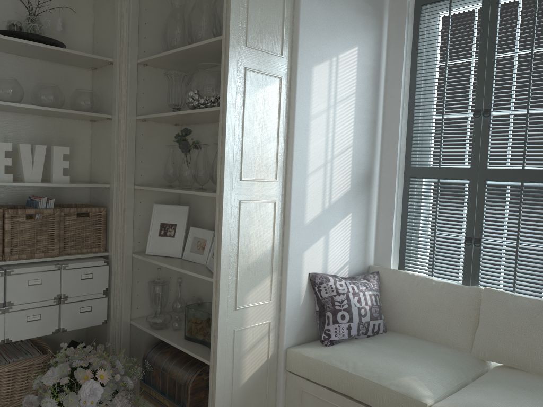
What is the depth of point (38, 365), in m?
2.625
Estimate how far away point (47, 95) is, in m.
2.564
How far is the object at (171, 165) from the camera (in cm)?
283.3
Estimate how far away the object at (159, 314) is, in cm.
273.6
